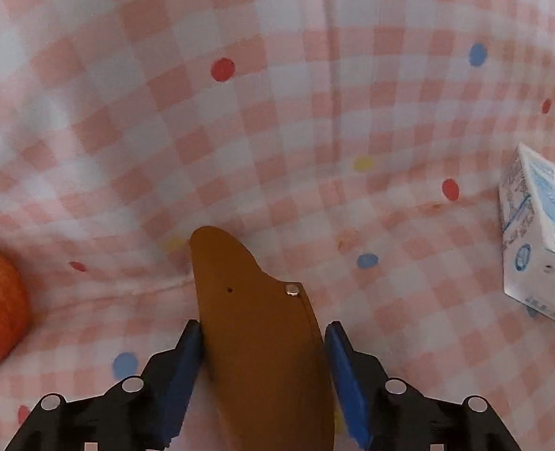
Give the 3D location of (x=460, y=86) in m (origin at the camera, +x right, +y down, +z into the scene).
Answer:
(0.098, -0.077, 0.121)

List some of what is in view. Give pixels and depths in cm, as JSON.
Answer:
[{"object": "checked cloth", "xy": [260, 124], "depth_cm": 11.4}]

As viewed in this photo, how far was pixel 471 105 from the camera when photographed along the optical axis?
5.19 inches

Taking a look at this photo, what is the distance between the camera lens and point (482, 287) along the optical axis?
11.8 cm

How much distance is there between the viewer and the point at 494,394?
82 mm

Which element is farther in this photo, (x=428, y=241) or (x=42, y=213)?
(x=428, y=241)

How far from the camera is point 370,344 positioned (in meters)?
0.108

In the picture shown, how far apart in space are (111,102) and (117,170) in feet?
0.093

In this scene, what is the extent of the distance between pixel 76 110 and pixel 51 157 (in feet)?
0.075

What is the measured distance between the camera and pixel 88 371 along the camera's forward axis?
0.106 meters

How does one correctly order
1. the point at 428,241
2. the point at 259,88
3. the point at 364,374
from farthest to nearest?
the point at 428,241 → the point at 259,88 → the point at 364,374

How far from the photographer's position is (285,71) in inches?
3.98

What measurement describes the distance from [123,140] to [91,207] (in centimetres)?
3.7

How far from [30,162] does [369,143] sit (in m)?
0.155

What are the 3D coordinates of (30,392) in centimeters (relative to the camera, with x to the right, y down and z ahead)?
(-13.7, 8.8, 9.7)

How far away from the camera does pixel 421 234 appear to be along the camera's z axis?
0.145 metres

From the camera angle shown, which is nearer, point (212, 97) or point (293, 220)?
point (212, 97)

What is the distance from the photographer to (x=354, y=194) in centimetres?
16.5
